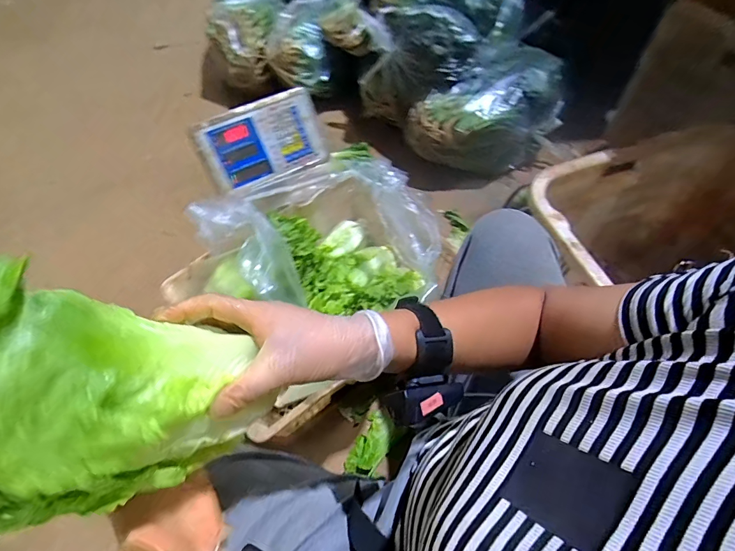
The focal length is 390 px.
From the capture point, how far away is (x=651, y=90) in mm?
843

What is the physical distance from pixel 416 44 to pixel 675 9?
0.560 metres

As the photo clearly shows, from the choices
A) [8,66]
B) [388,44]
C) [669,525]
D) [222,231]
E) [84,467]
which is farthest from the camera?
[8,66]

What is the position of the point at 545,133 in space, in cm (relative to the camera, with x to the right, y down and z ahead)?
(52.5, -42.0, 115.0)

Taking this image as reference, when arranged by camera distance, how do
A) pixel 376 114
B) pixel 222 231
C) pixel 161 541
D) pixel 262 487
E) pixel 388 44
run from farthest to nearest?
pixel 376 114
pixel 388 44
pixel 222 231
pixel 262 487
pixel 161 541

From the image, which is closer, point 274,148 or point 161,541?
point 161,541

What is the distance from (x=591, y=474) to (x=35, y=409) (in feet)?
0.969

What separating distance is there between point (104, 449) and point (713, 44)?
45.24 inches

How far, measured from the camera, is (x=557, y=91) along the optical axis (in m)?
1.094

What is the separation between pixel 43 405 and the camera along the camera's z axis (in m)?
0.189

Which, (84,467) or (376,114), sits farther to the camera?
(376,114)

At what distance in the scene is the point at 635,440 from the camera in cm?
21.8

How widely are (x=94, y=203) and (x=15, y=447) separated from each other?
1226mm

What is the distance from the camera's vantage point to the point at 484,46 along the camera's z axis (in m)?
1.042

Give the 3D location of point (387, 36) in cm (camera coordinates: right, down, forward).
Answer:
(5.5, -65.9, 107.3)

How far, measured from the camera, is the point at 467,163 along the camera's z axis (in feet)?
3.862

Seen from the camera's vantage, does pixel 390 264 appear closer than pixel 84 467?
No

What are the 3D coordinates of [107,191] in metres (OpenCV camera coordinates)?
(-0.784, -0.253, 1.174)

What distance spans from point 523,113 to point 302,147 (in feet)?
2.104

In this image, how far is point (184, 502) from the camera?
317 millimetres

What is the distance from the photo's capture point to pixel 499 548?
22.7 cm

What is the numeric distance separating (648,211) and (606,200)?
150 mm

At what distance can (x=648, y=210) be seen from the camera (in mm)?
883
